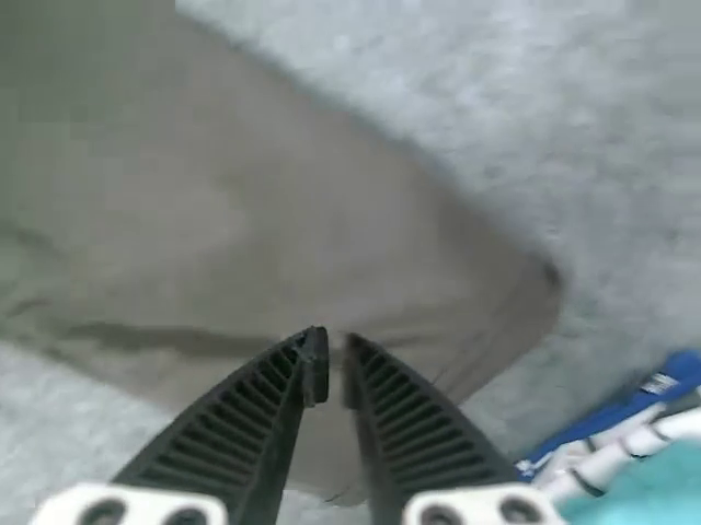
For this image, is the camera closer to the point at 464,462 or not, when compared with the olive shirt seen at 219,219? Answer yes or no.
yes
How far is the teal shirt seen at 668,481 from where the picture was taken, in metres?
0.183 metres
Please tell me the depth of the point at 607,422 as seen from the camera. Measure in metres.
0.221 metres
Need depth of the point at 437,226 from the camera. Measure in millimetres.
207 millimetres
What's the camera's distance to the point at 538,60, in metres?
0.189 metres
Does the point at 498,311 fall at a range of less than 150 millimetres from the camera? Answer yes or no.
no
